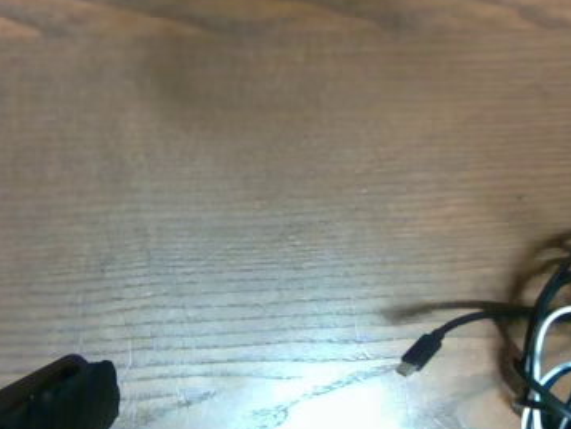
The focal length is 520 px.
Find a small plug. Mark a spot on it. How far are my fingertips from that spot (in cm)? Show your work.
Where the fingertips would meet: pixel (353, 388), depth ≈ 9.5 cm
Small plug: pixel (424, 348), depth ≈ 26.6 cm
Ahead = object depth - fingertip depth = 26.6 - 9.5 = 17.1 cm
Right of the fingertips ≈ 3.4 cm
Down from the fingertips ≈ 4.0 cm
Distance = √(ahead² + right² + down²) = √(17.1² + 3.4² + 4.0²) = 17.9 cm
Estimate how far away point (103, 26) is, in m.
0.243
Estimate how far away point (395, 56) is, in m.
0.273
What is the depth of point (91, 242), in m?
0.252
